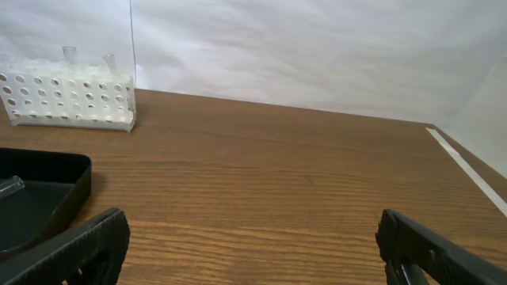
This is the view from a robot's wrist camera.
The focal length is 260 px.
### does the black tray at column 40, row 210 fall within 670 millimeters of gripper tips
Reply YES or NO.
YES

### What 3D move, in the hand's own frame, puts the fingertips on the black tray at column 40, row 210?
243 millimeters left, 129 millimeters down and 143 millimeters forward

